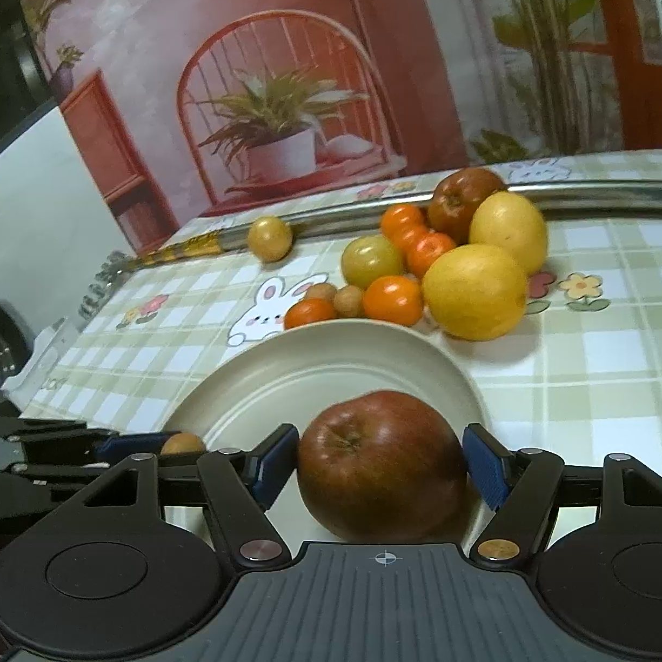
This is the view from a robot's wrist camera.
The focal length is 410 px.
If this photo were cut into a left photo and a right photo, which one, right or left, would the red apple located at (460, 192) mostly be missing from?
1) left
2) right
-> 1
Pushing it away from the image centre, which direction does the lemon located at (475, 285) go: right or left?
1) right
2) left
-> 1
